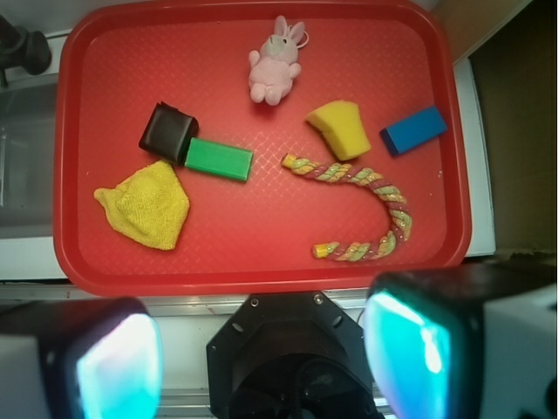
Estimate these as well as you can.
Along the image's vertical axis, the pink bunny is displaced from the green block near (218, 161) in this direction: up.
The horizontal direction the green block near (218, 161) must move in the image to reach the yellow sponge is right.
Sliding the yellow sponge over to the pink bunny would move it in the image in this vertical direction: up.
In this shot, the vertical image direction of the red tray near (261, 261) with respect to the green block near (218, 161) is down.
